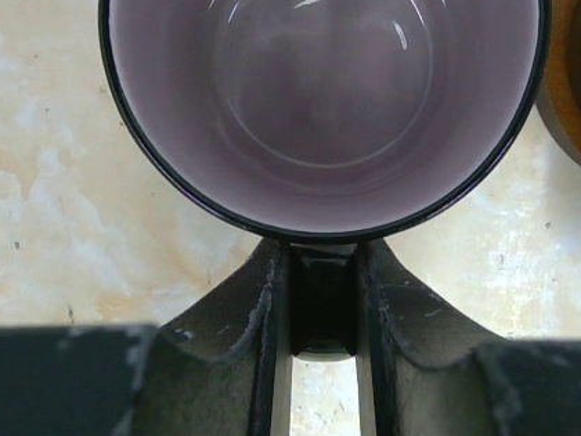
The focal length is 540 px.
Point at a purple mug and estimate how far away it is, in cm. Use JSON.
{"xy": [324, 40], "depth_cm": 16.7}
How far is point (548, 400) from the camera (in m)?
0.03
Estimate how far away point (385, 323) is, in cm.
8.1
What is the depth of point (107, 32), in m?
0.10
